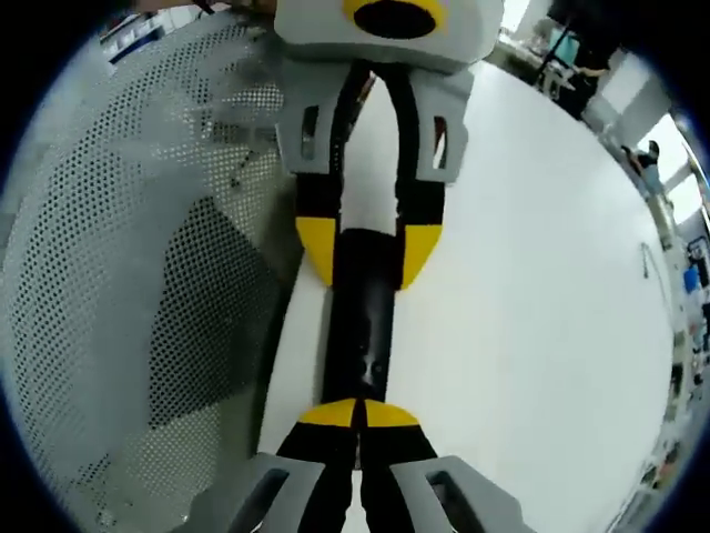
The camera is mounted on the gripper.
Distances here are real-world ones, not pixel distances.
1. Give me the direct distance from the point at 520,409 to the point at 464,384. Say it as you would aloud.
Six centimetres
2. Pick the nearer of the point at 419,142 and the point at 541,347.
The point at 419,142
3. depth of the point at 483,425
Say it as you would aloud.
Thirteen centimetres
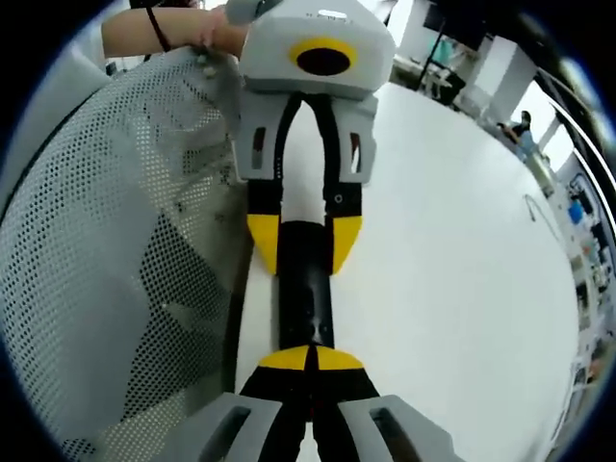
4. Give me the direct distance from the point at 373,178 to the point at 435,237. Say it as you would aloud.
Ten centimetres
5. Pick the nearer of the point at 435,237 and the point at 425,387.
The point at 425,387
6. depth of the point at 373,178
Say it as you would aloud.
Twenty-two centimetres
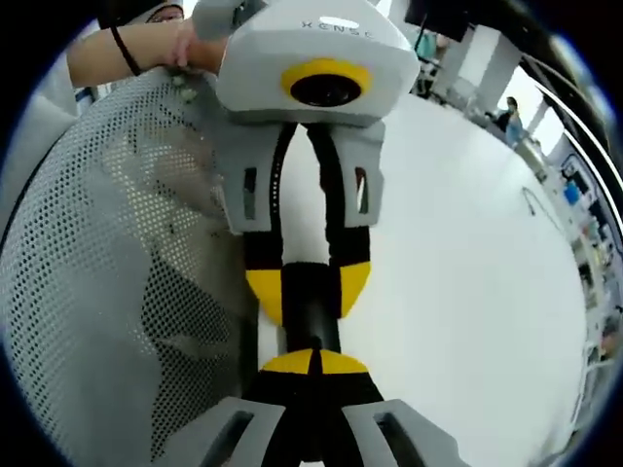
7. Give me the direct distance from the point at 443,109 to the point at 434,389. Say it as you would aloud.
Eighty centimetres
8. Pick the nearer of the point at 434,389 and the point at 375,176.
The point at 375,176
9. depth of the point at 262,148
Say it as you would aloud.
Nine centimetres
